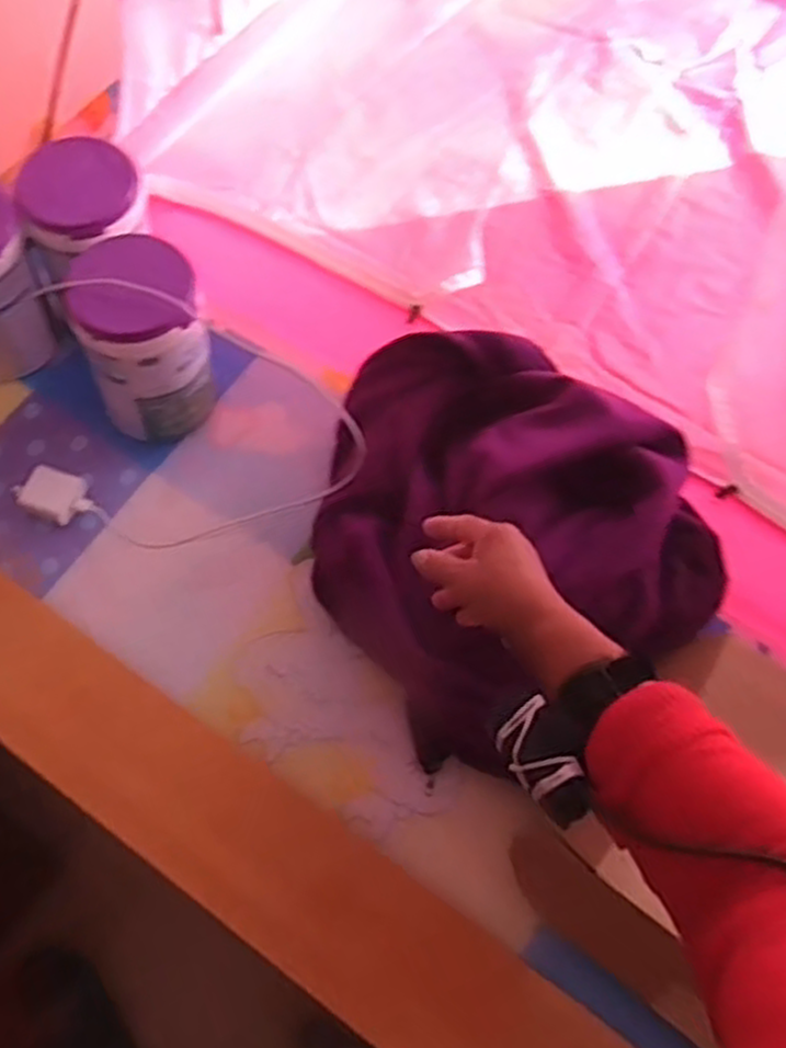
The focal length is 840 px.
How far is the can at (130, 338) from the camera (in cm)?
87.0
